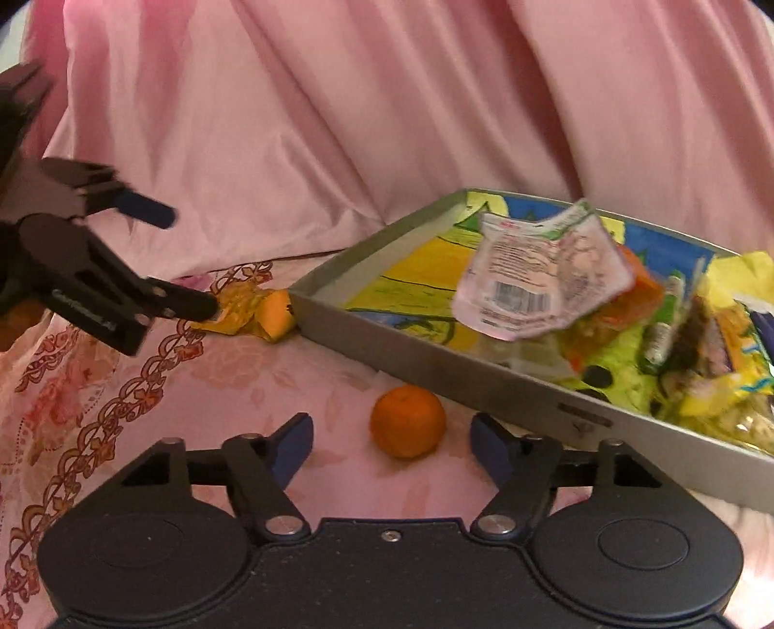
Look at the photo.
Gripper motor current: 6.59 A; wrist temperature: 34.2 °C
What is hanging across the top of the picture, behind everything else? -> A pink curtain
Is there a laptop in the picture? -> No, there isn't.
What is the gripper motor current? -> The gripper motor current is 6.59 A.
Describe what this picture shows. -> A black gripper reaches toward a small orange fruit on a patterned pink cloth, beside a tray of colourful packets, with another robot gripper at the left and a pink curtain behind.
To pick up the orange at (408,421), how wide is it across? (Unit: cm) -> 3.3cm
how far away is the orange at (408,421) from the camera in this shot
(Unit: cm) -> 14.8cm
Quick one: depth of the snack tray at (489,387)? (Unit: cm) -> 15.1cm
